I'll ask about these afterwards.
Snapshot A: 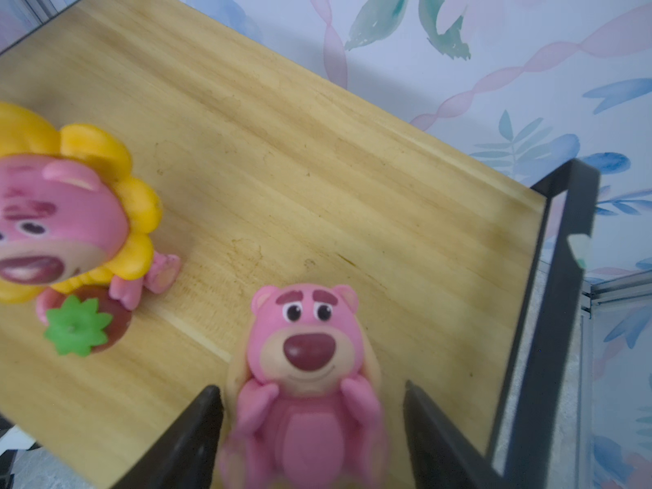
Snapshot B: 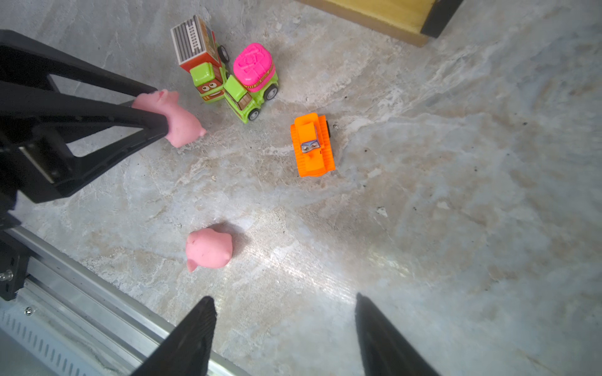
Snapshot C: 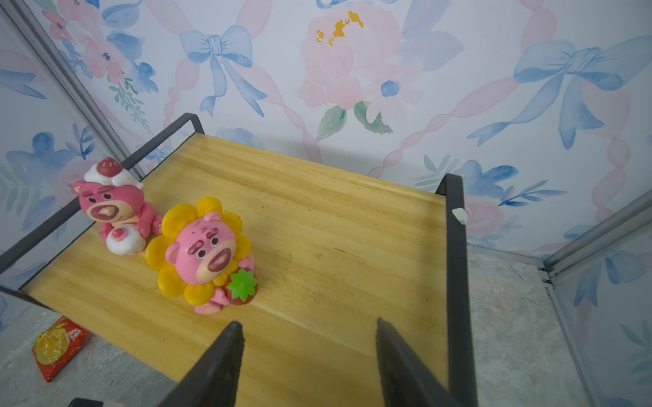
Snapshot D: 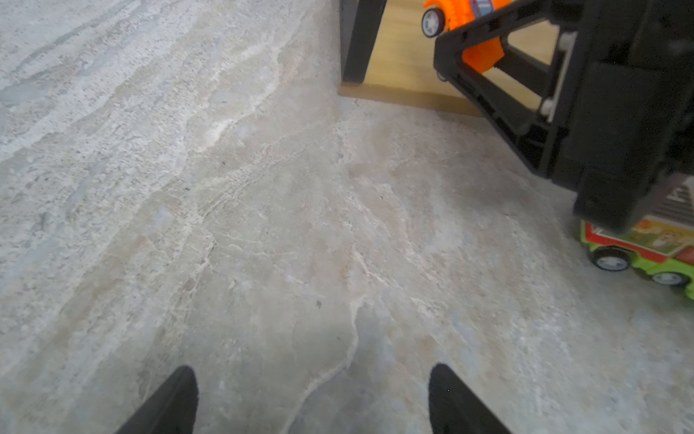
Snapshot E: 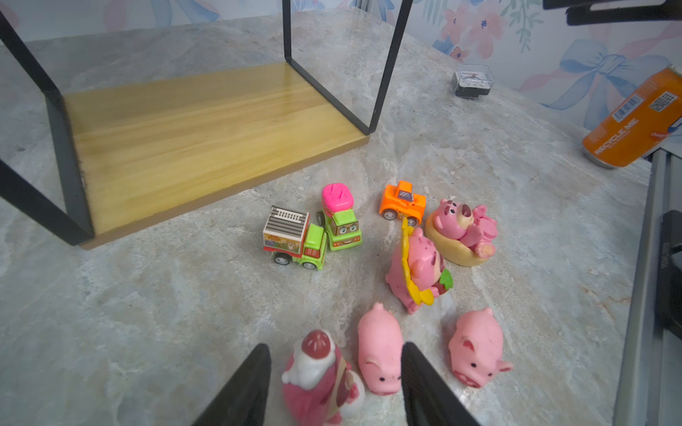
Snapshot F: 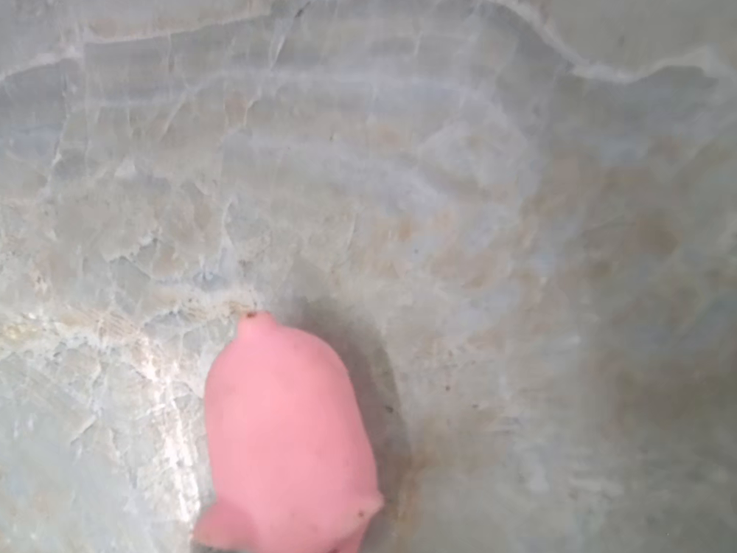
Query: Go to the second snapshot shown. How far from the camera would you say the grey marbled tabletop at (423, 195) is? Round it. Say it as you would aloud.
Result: sixteen centimetres
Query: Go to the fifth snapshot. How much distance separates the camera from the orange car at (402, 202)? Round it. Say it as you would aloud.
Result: twenty-three centimetres
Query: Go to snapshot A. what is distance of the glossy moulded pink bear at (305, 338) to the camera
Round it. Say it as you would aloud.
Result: eight centimetres
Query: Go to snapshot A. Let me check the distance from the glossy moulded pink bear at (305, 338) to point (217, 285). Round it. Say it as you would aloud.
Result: five centimetres
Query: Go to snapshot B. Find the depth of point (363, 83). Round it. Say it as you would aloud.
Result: seventeen centimetres
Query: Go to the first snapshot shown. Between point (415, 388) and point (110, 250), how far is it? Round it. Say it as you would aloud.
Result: ten centimetres
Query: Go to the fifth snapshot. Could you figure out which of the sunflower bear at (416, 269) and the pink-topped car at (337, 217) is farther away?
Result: the pink-topped car
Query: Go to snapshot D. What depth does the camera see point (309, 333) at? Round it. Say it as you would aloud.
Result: thirteen centimetres
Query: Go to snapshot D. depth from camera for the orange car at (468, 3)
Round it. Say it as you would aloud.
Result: fifteen centimetres
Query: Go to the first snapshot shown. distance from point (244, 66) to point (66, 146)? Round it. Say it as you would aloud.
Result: twelve centimetres
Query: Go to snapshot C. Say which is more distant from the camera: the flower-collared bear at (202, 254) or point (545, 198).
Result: point (545, 198)
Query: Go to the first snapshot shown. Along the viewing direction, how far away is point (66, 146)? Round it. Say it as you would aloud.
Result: seven centimetres
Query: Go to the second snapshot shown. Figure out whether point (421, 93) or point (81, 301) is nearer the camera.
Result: point (421, 93)
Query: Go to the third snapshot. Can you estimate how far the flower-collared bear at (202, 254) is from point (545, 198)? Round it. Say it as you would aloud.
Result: sixty-three centimetres
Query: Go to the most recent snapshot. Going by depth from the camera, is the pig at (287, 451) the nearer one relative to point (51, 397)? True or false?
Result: true
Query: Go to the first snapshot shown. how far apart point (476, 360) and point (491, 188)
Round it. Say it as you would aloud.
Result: eight centimetres
